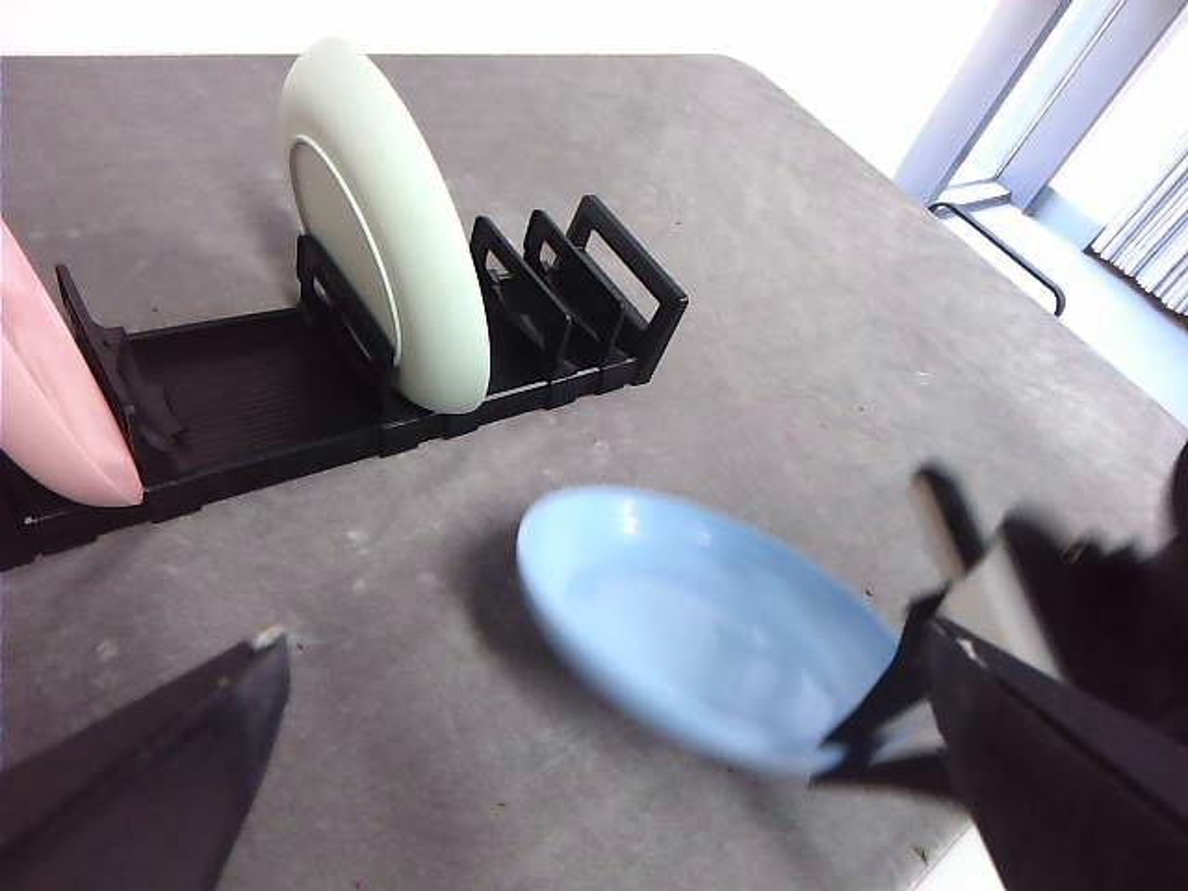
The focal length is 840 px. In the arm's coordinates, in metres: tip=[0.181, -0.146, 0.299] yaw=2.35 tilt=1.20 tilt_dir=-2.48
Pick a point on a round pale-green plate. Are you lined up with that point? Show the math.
Round pale-green plate: at (388, 221)
Going straight down, the gripper lands: below the picture
Offset right in the picture ≈ -0.072 m
Offset up in the picture ≈ 0.269 m
Picture right, in the arm's axes = (cos(yaw), sin(yaw)) = (cos(2.35), sin(2.35)) = (-0.703, 0.711)
Picture up, in the arm's axes = (-sin(yaw), cos(yaw)) = (-0.711, -0.703)
Move = offset right · picture right + offset up · picture up = -0.072 · (-0.703, 0.711) + 0.269 · (-0.711, -0.703) = (-0.141, -0.240) m
New position = tip + move = (0.181, -0.146) + (-0.141, -0.240) = (0.040, -0.386) m
Length of the move = √((-0.141)² + (-0.240)²) = 0.278 m
Lined up (within 0.02 m)? 0.278 ≥ 0.02, so no
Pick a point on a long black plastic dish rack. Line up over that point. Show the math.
Long black plastic dish rack: at (355, 400)
Going straight down, the gripper lands: below the picture
Offset right in the picture ≈ -0.083 m
Offset up in the picture ≈ 0.318 m
Picture right, in the arm's axes = (cos(yaw), sin(yaw)) = (cos(2.35), sin(2.35)) = (-0.703, 0.711)
Picture up, in the arm's axes = (-sin(yaw), cos(yaw)) = (-0.711, -0.703)
Move = offset right · picture right + offset up · picture up = -0.083 · (-0.703, 0.711) + 0.318 · (-0.711, -0.703) = (-0.168, -0.283) m
New position = tip + move = (0.181, -0.146) + (-0.168, -0.283) = (0.013, -0.429) m
Length of the move = √((-0.168)² + (-0.283)²) = 0.329 m
Lined up before moving (within 0.02 m)? 0.329 ≥ 0.02, so no
